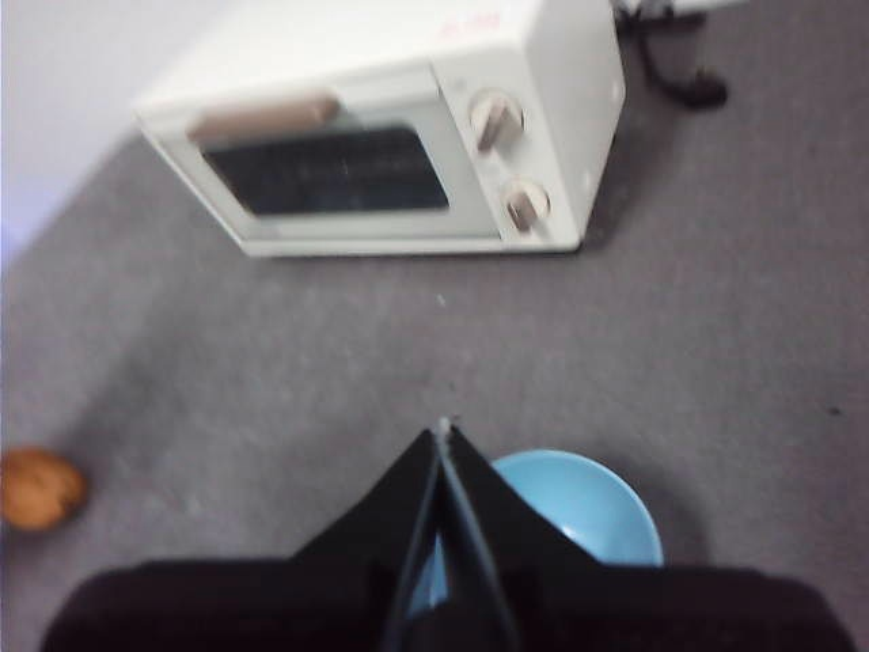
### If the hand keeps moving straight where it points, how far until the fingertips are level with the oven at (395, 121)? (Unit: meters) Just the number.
0.346

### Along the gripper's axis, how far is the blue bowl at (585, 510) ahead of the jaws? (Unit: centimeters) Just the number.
17.8

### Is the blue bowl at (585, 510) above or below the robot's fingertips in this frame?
below

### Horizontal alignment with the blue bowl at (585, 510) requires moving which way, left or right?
right

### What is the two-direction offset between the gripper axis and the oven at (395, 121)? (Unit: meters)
0.035 to the left, 0.049 up

